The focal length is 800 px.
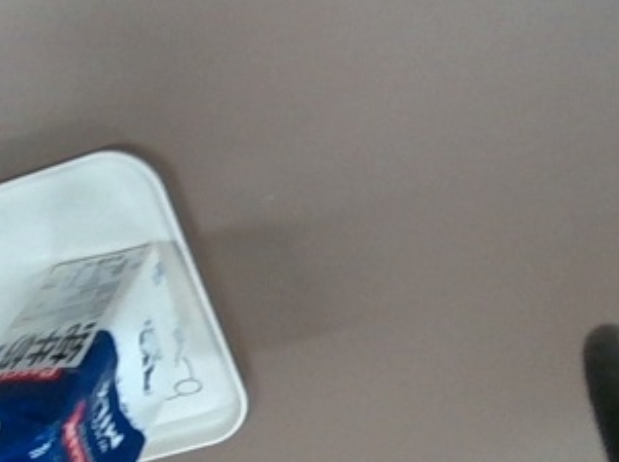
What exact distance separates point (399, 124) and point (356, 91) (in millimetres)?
33

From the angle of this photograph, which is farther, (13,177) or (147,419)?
(13,177)

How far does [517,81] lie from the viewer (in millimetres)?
470

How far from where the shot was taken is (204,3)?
1.470 feet

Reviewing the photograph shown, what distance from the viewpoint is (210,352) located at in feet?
1.747

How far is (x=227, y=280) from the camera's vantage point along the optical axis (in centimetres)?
51.9

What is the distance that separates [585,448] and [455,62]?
295mm

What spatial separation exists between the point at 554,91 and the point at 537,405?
0.221 meters

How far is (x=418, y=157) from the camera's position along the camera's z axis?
48.8 centimetres

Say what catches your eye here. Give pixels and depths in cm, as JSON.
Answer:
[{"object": "milk", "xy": [40, 450], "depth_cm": 33.1}]

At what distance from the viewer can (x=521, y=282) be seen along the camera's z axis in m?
0.523

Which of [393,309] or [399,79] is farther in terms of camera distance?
[393,309]

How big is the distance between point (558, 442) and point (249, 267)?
25.3 cm

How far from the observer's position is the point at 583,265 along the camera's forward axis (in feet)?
1.703

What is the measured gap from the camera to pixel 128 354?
42.1 cm

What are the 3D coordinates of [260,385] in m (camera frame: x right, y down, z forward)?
(-0.034, 0.105, 0.551)

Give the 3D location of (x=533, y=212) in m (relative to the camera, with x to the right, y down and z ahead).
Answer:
(0.139, -0.012, 0.503)
